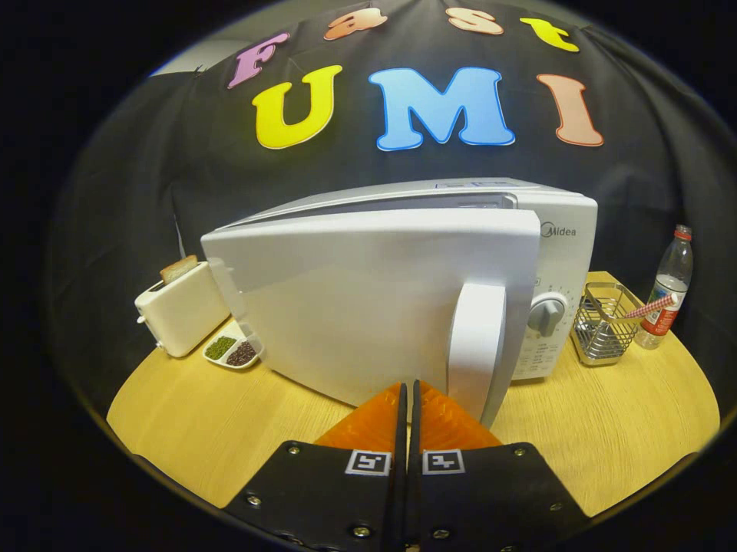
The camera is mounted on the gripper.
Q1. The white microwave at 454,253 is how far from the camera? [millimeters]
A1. Roughly 105 millimeters from the viewpoint.

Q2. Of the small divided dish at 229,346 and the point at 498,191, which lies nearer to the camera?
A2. The point at 498,191 is closest.

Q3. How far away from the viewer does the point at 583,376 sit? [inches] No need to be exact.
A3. About 8 inches from the camera.

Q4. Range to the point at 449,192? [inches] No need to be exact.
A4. Its depth is about 6 inches.

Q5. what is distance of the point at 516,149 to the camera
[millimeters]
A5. 450 millimeters.

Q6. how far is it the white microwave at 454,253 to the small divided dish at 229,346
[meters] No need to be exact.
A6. 0.48 meters

